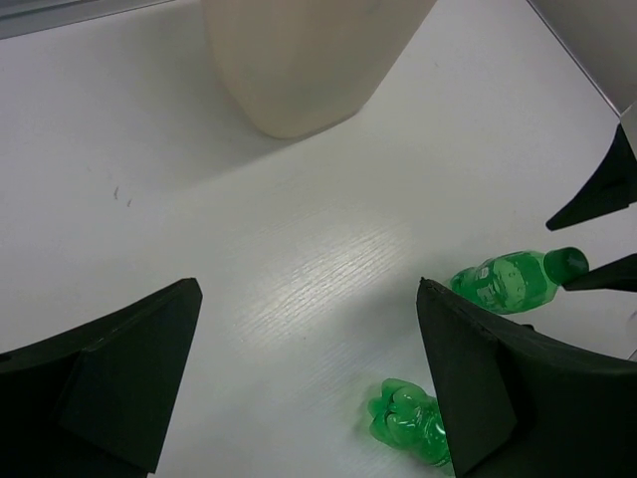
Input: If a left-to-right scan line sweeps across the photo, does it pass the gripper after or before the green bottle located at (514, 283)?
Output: before
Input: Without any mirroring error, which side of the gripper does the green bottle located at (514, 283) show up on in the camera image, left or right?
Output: right
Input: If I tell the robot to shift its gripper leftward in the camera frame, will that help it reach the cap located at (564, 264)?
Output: no
